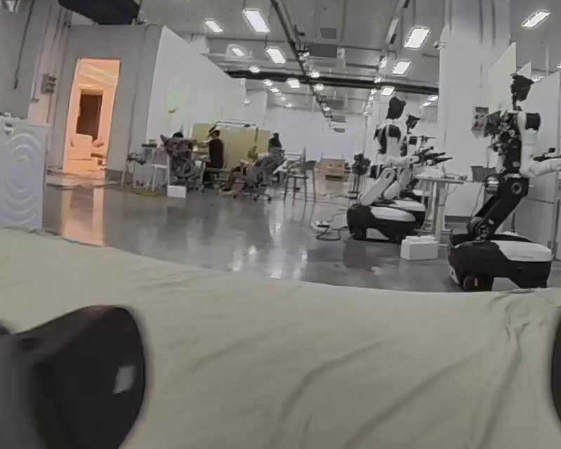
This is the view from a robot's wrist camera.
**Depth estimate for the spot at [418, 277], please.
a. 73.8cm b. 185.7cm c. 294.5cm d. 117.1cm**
c

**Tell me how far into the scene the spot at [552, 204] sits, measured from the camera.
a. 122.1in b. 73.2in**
a

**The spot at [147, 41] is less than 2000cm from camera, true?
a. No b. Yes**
b

